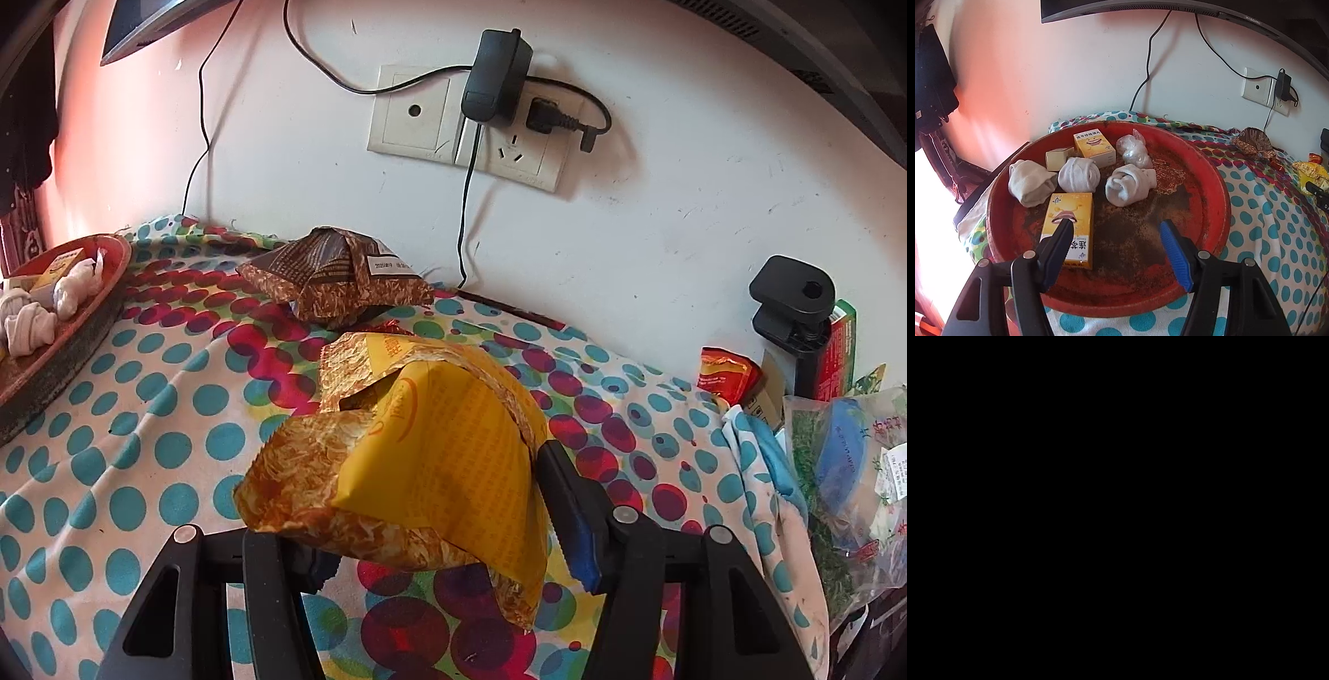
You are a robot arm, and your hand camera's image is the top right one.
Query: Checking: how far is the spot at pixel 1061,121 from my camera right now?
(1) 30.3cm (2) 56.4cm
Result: 2
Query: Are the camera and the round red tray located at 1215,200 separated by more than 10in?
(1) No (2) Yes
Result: 1
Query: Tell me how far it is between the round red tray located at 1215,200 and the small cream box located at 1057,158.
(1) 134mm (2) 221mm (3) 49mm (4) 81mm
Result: 2
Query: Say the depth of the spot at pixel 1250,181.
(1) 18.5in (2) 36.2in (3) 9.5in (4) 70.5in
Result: 3
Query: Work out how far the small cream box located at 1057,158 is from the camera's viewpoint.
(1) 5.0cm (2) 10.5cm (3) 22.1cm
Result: 3
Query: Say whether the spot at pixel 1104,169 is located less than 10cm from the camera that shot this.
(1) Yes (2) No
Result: 2
